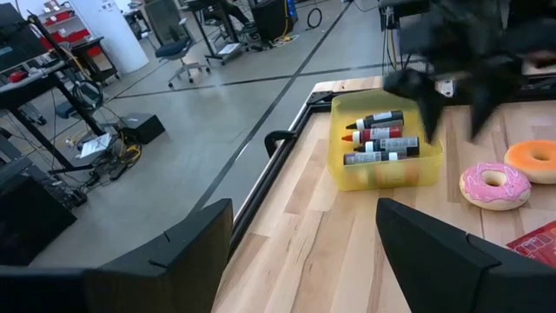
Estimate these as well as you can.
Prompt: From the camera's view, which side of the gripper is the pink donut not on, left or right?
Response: left

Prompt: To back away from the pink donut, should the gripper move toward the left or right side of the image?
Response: left

